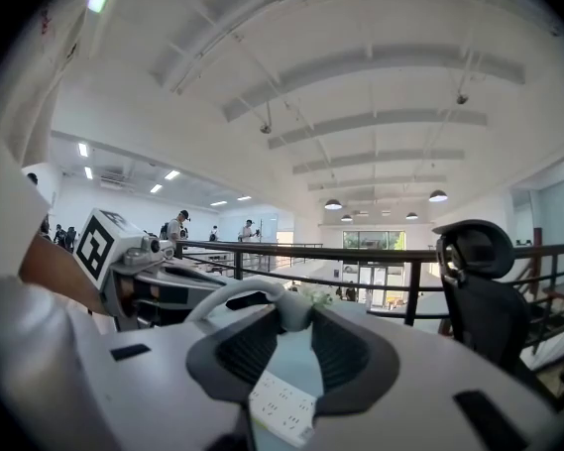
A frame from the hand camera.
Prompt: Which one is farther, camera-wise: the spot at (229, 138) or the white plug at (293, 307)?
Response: The spot at (229, 138)

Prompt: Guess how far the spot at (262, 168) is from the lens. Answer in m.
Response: About 3.959 m

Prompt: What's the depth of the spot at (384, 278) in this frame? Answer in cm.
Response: About 611.5 cm

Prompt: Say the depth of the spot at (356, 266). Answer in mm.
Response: About 6544 mm

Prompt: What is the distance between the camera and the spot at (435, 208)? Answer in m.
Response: About 4.241 m

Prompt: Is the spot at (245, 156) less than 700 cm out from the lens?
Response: Yes

